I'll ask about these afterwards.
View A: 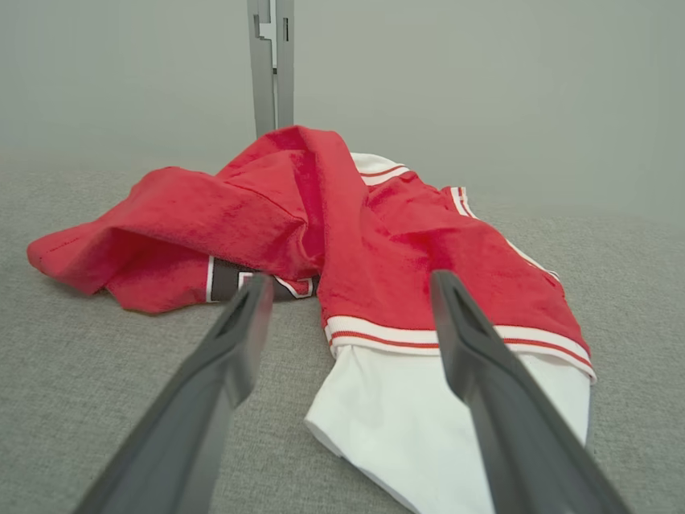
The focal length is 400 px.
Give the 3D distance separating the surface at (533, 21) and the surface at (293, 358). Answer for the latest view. 687 millimeters
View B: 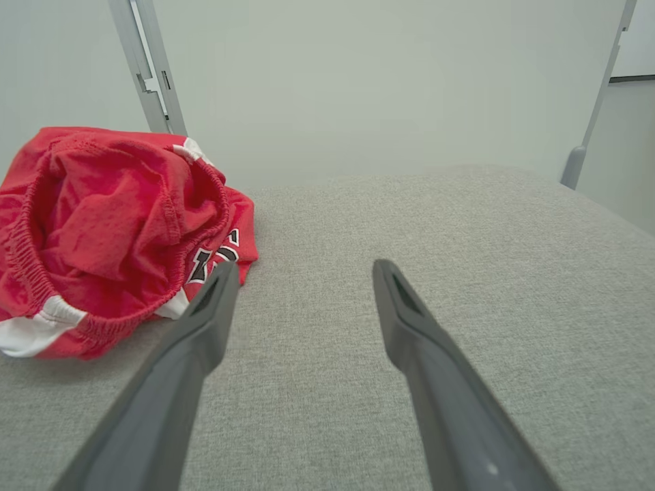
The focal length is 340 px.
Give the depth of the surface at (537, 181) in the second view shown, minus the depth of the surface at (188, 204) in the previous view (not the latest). 228 millimeters
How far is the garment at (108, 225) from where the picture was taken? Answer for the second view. 190 millimeters
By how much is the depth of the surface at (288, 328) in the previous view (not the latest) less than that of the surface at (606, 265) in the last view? 53 millimeters
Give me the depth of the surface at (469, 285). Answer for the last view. 274 millimeters
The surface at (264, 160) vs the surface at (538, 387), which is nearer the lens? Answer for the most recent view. the surface at (538, 387)
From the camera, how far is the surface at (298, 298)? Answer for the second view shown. 261 millimeters
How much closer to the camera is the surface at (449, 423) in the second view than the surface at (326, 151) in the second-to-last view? 234 millimeters
